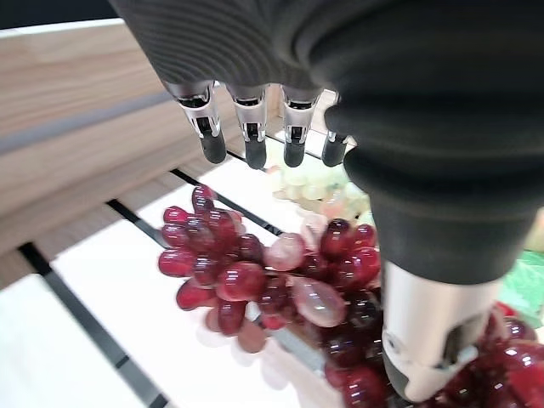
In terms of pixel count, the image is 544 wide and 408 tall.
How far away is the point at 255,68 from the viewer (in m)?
0.076

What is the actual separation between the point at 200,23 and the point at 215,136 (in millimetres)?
83

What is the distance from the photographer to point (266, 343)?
168mm

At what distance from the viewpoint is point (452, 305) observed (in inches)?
2.79

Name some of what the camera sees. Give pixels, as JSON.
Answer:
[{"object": "red grapes", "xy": [255, 280]}]

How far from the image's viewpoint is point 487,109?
0.151ft

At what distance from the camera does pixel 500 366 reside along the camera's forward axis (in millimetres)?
119

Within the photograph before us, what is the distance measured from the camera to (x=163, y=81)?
92 millimetres

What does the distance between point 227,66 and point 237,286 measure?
104 millimetres

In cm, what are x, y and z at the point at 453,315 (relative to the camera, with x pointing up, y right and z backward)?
(-2.6, 4.7, -7.2)

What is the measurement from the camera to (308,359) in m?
0.165

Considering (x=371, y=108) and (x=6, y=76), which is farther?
(x=6, y=76)

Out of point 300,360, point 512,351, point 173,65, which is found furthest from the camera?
point 300,360

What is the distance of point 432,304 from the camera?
73mm

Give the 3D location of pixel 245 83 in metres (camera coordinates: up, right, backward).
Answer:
(0.043, -0.010, -0.083)

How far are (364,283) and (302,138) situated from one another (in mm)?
91

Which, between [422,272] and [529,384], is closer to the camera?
[422,272]

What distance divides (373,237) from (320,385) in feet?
0.302
